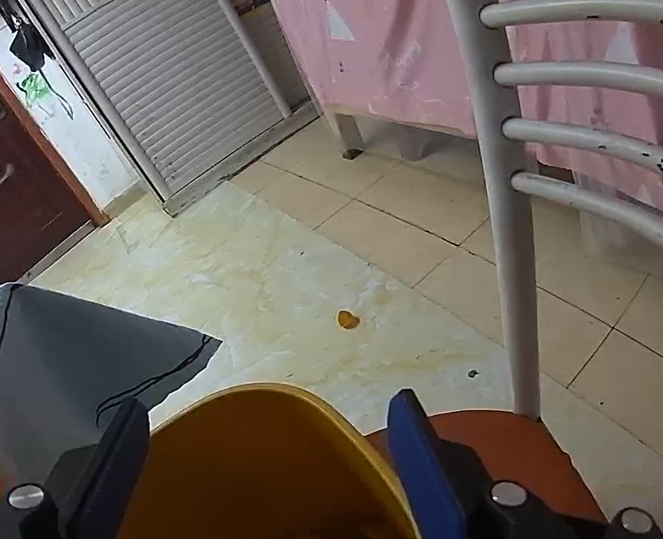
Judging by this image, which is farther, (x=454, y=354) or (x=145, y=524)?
(x=454, y=354)

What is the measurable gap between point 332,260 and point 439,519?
137.0cm

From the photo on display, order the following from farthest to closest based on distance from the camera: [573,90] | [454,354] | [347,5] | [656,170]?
[347,5]
[454,354]
[573,90]
[656,170]

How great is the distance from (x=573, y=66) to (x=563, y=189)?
0.079m

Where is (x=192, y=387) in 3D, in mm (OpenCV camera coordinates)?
(-388, 333, 1259)

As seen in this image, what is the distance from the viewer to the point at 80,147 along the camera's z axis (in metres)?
2.305

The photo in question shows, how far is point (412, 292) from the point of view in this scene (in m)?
1.225

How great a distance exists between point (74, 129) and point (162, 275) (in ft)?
3.892

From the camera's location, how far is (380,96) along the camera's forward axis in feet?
4.692

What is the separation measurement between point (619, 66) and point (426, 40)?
3.620 feet

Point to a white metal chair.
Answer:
(608, 74)

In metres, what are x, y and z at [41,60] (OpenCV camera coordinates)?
(-1.214, -0.935, 1.605)

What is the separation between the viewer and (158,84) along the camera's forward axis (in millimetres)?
1886

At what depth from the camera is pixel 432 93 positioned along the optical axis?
1.244 meters

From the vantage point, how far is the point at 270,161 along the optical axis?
2181 mm

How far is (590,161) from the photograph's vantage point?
0.912 metres

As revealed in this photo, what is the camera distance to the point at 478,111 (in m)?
0.282

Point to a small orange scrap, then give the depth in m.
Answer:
(348, 318), 1.240 m

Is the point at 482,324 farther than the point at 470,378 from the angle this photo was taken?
Yes
